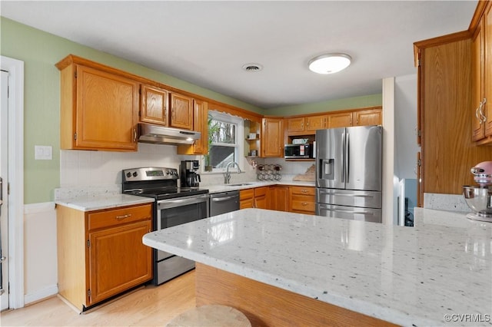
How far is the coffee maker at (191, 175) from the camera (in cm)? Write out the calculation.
Endpoints: (190, 160), (190, 187)
Actual size ≈ 36.7 cm
Apparent size = 187 − 160 = 27 px
Focal length ≈ 260 px
Depth = focal length × actual size / apparent size = 260 × 36.7 / 27 = 353.4 cm
